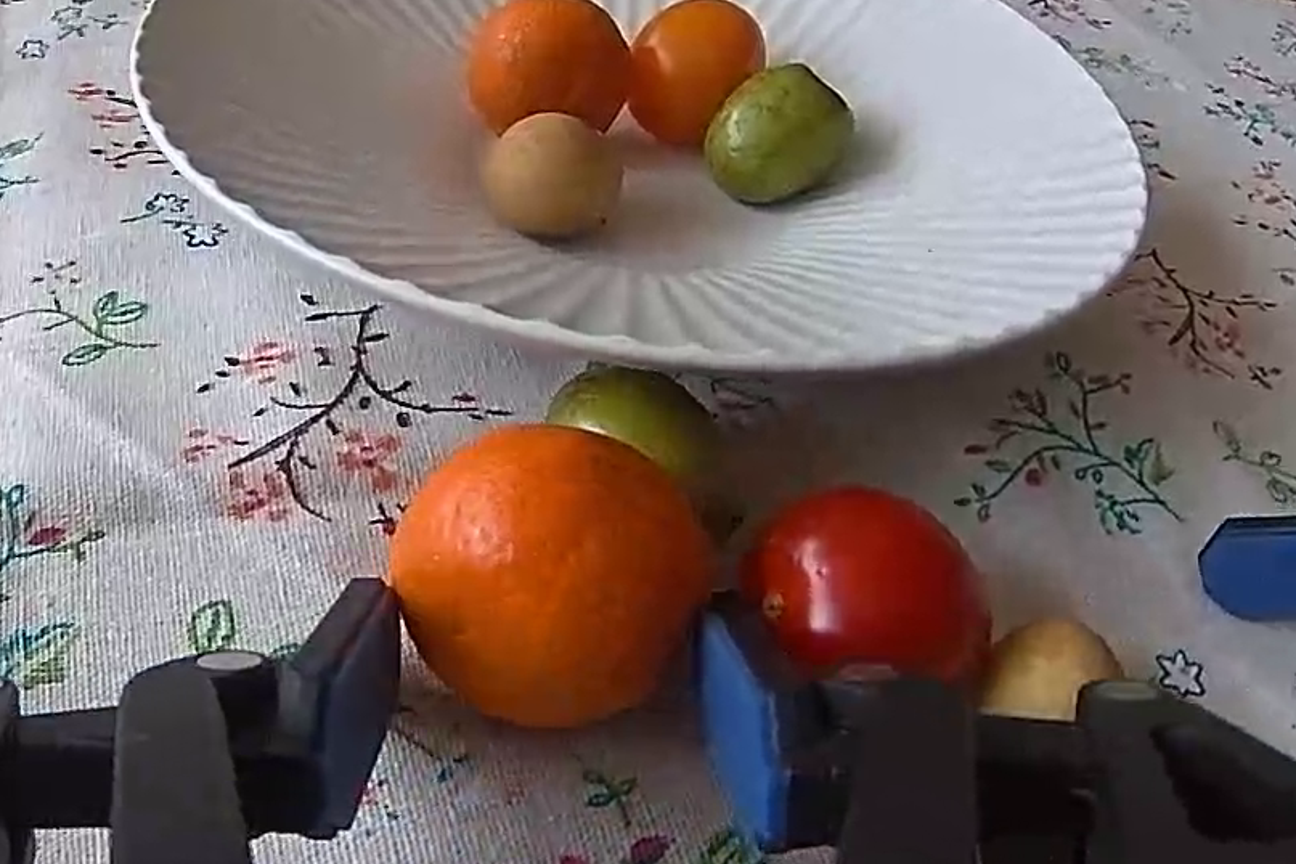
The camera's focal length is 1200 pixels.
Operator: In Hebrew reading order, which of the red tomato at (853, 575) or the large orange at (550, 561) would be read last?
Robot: the large orange
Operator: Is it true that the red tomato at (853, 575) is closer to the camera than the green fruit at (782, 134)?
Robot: yes
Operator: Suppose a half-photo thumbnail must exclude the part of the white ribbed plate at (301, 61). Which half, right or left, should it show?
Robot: right
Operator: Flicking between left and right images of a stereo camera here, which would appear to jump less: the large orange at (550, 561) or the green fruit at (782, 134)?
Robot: the green fruit
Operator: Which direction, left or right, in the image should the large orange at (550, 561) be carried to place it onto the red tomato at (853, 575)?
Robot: right
